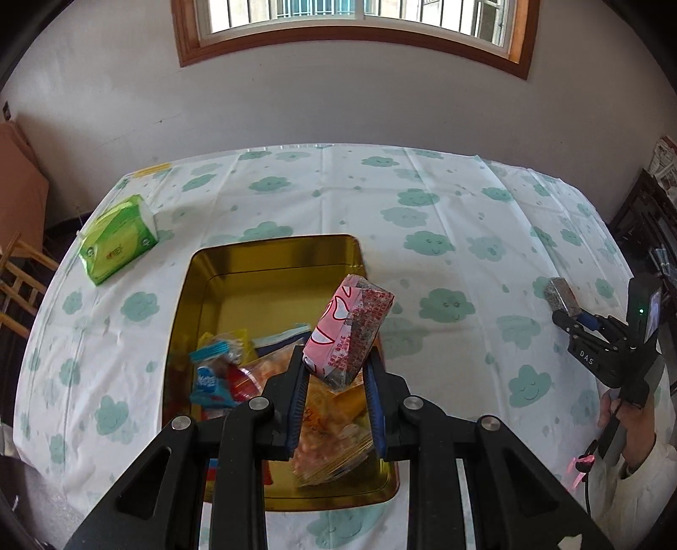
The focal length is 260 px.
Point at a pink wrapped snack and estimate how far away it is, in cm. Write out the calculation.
Position in the image: (349, 330)
Edge pixels: (321, 380), (371, 284)
Apparent span = √((371 - 321)² + (380 - 284)²) = 108 px
True span ≈ 4.8 cm
Depth = focal length × true span / apparent span = 260 × 4.8 / 108 = 11.6 cm
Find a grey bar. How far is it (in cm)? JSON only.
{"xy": [561, 294], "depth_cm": 24.2}
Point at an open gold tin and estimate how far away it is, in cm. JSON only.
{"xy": [271, 262], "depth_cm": 27.0}
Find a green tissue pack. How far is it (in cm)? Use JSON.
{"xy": [119, 243], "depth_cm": 27.4}
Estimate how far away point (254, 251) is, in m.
0.26
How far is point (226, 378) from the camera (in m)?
0.19
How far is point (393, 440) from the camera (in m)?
0.07
